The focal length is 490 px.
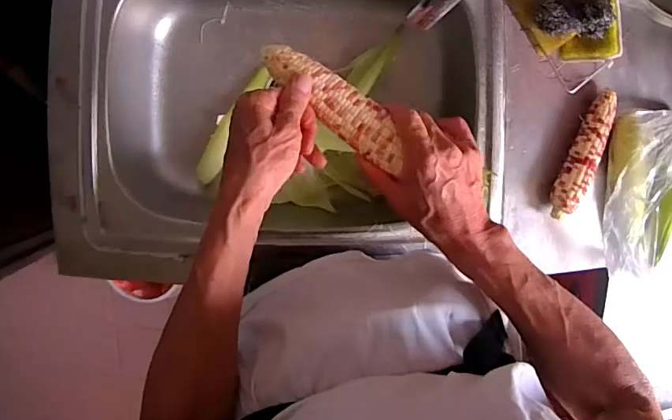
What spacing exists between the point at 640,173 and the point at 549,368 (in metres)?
0.360

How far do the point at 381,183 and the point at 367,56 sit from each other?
34.9cm

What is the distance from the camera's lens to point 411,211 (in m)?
0.446

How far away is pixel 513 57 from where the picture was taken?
62.6cm

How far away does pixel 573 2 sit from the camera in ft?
1.423

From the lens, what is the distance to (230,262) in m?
0.398

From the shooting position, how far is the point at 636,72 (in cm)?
64.6

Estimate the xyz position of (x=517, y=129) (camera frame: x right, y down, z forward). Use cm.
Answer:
(25.6, -10.9, 64.4)

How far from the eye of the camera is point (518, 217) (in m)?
0.672

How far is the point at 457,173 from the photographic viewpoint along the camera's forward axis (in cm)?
43.0

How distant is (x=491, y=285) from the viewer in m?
0.423

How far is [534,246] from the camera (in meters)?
0.685

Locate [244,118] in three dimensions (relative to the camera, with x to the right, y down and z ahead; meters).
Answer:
(-0.081, -0.079, 0.416)

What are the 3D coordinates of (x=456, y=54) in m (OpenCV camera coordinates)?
(0.195, -0.247, 0.735)
